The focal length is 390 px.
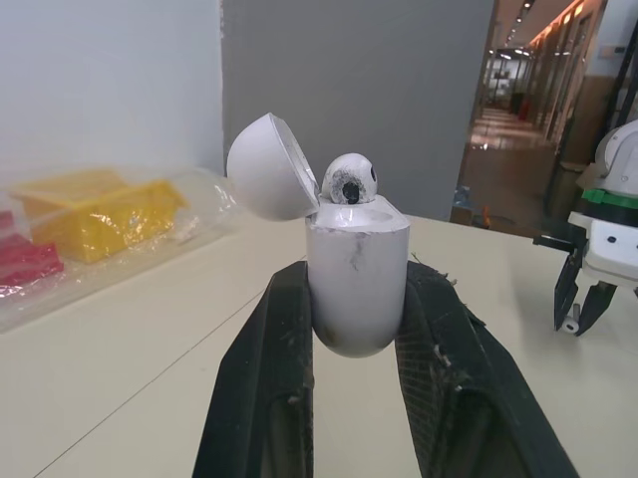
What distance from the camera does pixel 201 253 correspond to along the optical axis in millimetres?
502

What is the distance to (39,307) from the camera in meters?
0.37

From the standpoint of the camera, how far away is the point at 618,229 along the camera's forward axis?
0.31 m

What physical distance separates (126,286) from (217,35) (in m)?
0.65

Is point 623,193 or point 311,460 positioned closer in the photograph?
point 311,460

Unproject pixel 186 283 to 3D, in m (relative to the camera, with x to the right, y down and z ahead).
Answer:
(-0.145, 0.046, 0.438)

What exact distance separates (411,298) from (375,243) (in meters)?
0.01

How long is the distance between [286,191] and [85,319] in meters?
0.37

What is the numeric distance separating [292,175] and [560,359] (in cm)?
35.9

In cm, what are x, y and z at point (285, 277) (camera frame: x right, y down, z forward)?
(-0.7, 0.8, 8.4)

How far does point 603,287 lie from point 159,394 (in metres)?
0.38

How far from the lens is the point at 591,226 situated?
31.8 cm

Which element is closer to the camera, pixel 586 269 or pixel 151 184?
pixel 586 269

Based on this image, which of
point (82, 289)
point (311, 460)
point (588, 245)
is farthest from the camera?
point (82, 289)

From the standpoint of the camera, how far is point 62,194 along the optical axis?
453 millimetres

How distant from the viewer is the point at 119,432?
25.8 centimetres

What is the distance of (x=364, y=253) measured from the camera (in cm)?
7.0

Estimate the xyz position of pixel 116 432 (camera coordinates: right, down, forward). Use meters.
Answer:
(-0.132, 0.125, 0.258)

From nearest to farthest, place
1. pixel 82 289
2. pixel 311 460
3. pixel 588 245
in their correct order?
pixel 311 460 → pixel 588 245 → pixel 82 289

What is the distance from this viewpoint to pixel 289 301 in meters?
0.07

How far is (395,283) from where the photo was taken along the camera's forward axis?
7.5 centimetres
